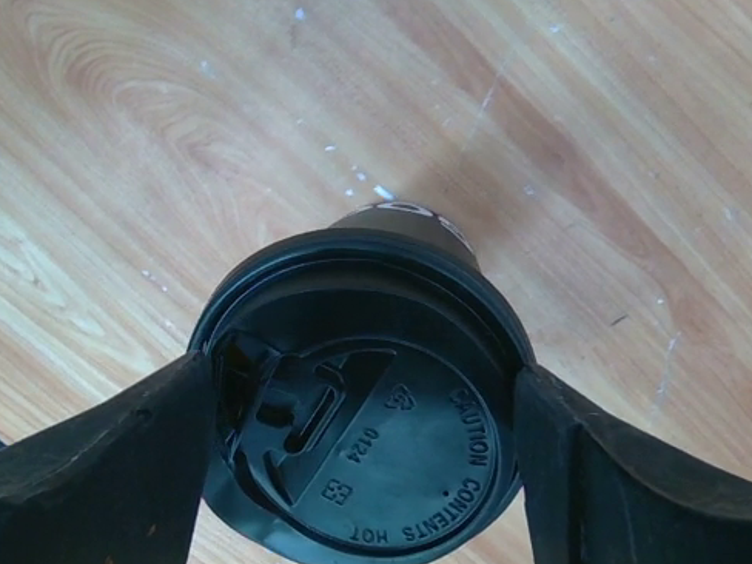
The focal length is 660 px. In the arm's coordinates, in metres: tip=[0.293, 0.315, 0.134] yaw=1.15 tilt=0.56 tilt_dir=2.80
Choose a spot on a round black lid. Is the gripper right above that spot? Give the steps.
Round black lid: pixel (390, 449)
Going straight down, the gripper lands at: (363, 370)
Offset right in the picture ~ 0.007 m
Offset up in the picture ~ -0.018 m
Picture right, in the arm's axes = (cos(yaw), sin(yaw)) = (cos(1.15), sin(1.15)) = (0.408, 0.913)
Picture up, in the arm's axes = (-sin(yaw), cos(yaw)) = (-0.913, 0.408)
Move = offset right * picture right + offset up * picture up = 0.007 * (0.408, 0.913) + (-0.018) * (-0.913, 0.408) = (0.019, -0.001) m
Goal = tip + move = (0.293, 0.315) + (0.019, -0.001) = (0.312, 0.314) m
Length of the move = sqrt(0.019**2 + (-0.001)**2) = 0.019 m
Lined up (within 0.02 m)? 0.019 < 0.02, so yes
